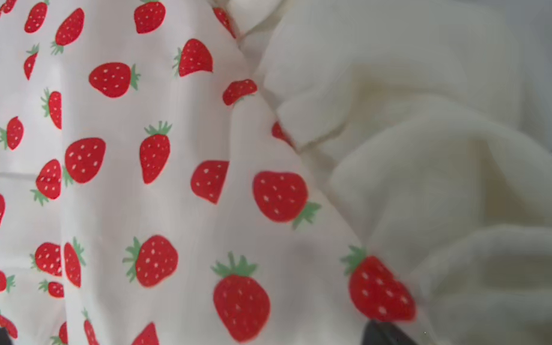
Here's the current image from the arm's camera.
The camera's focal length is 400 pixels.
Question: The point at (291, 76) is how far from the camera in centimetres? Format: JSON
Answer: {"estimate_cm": 15.1}

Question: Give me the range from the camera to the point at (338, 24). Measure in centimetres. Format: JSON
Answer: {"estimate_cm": 14.7}

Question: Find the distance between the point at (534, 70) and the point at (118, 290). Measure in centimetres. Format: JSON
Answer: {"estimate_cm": 13.7}

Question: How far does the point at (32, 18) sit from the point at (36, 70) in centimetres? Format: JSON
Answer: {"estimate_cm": 4.0}

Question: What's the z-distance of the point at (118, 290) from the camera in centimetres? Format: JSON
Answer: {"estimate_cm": 13.3}

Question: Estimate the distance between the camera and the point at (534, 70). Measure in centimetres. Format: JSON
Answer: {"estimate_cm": 12.5}

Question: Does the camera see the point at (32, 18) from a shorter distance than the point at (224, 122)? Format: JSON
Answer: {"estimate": false}

